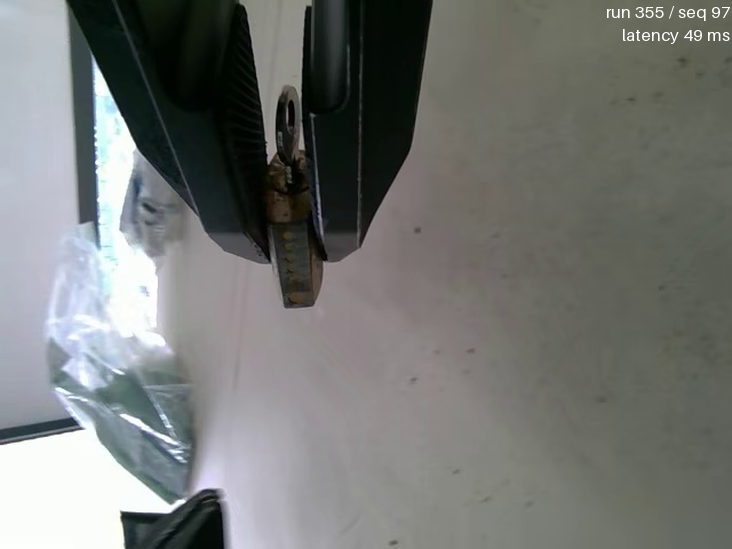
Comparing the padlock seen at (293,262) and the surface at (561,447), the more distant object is the surface at (561,447).
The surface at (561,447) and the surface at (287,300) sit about 7.6 cm from each other.
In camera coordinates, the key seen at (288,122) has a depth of 8.0 cm.
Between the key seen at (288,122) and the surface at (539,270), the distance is 7.0 cm.
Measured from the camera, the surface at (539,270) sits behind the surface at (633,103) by 2.2 cm.
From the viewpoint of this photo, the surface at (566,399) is 10.8 cm away.
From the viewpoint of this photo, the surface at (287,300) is 10.1 cm away.
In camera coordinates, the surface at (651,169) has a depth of 8.8 cm.
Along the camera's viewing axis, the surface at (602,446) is 10.1 cm out.
